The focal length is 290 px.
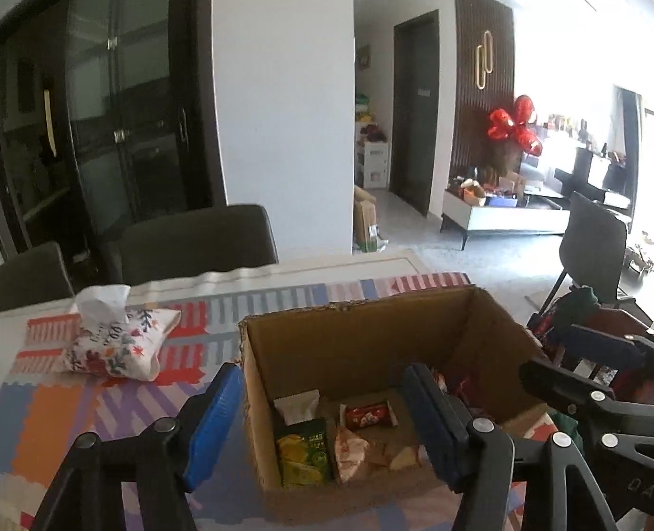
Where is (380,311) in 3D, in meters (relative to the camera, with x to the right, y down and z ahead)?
(0.049, 0.041, 0.260)

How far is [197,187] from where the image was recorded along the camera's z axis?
127.4 cm

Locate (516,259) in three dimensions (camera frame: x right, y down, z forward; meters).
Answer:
(1.597, -0.089, 2.111)

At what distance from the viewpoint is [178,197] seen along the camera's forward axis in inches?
50.91

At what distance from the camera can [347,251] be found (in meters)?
1.556

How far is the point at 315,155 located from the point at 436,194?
5.517 feet

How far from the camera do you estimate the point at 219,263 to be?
611mm

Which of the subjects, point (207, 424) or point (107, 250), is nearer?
point (207, 424)

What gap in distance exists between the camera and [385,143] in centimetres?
327.6

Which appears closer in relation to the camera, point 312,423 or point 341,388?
point 312,423

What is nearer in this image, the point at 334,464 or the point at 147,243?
the point at 334,464

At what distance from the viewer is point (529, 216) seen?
7.160ft

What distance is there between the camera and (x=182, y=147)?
1.162 m

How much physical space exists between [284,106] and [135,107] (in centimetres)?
71.2

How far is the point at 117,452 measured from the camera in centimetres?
5.5

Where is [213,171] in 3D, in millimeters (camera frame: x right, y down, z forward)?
(-491, -418, 1172)

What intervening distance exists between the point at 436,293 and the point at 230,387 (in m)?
0.220

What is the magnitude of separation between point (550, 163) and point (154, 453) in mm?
3620

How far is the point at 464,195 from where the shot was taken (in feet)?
6.729

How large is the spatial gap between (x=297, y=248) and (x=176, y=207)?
66.1 cm

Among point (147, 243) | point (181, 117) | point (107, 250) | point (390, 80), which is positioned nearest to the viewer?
point (147, 243)

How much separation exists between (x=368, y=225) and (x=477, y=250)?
1.246m

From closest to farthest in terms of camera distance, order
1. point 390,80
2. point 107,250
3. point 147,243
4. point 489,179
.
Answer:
point 147,243
point 107,250
point 489,179
point 390,80
